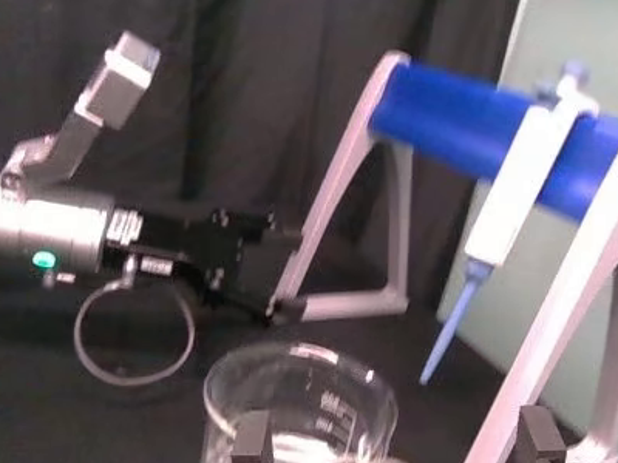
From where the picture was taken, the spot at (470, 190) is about 103.8 cm away.
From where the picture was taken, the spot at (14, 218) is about 41.6 cm away.
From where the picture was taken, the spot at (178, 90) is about 86.2 cm away.
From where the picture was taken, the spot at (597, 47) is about 83.7 cm away.
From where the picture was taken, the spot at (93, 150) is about 85.8 cm away.
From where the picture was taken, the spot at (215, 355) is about 54.3 cm away.
